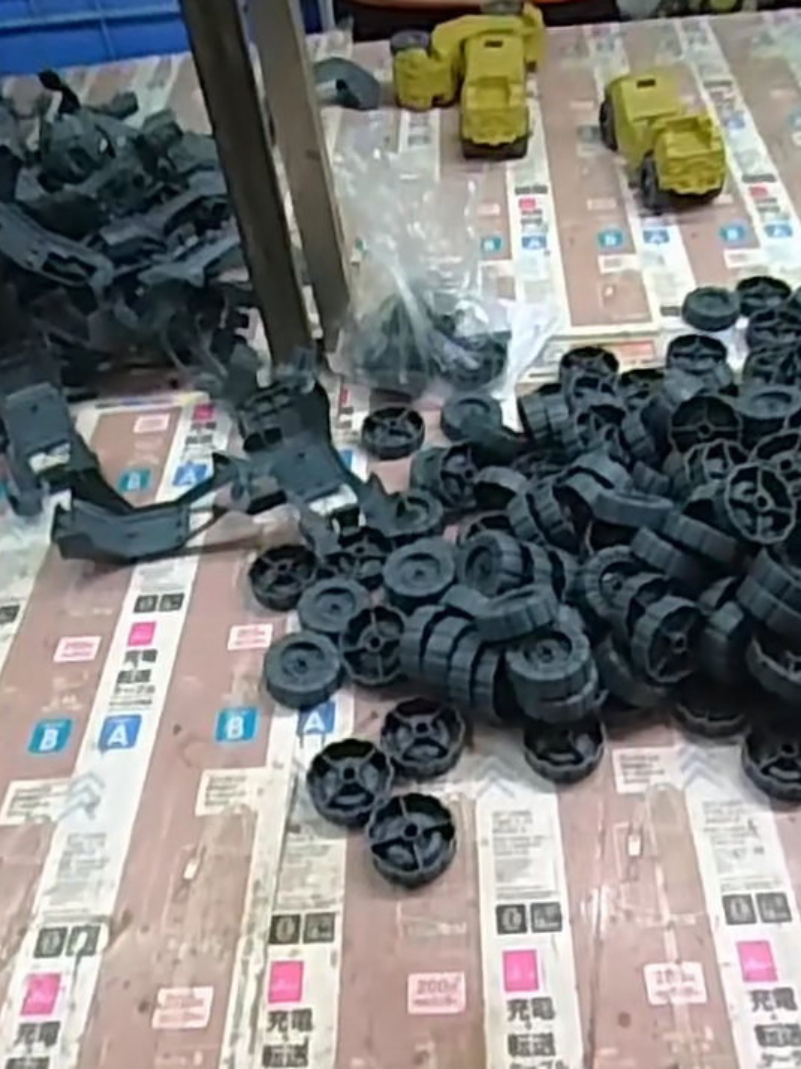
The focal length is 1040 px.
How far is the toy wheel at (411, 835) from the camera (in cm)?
45.7
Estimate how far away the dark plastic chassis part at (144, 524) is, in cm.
60.6
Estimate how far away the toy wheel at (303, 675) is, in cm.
52.1
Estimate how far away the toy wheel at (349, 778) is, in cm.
48.0
